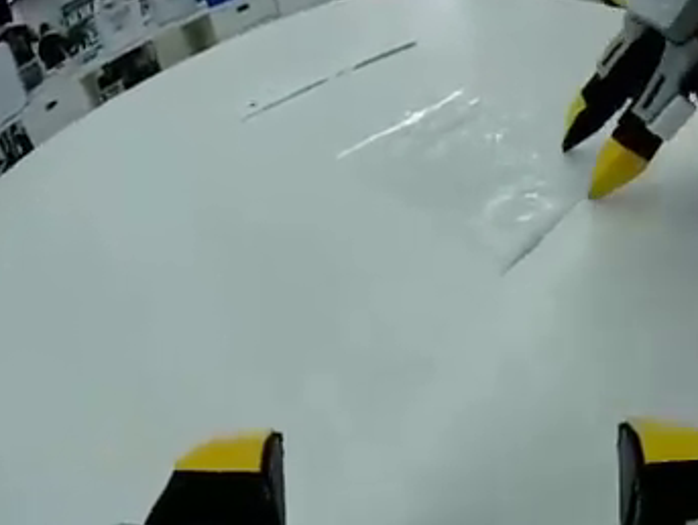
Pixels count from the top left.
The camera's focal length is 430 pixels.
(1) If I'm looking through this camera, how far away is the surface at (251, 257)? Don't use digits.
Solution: thirty-two centimetres
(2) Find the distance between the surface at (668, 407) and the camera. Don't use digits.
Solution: sixteen centimetres
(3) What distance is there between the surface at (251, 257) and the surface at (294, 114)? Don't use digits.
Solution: twenty-five centimetres
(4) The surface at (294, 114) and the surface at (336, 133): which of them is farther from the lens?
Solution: the surface at (294, 114)
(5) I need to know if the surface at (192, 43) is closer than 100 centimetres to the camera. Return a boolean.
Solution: false
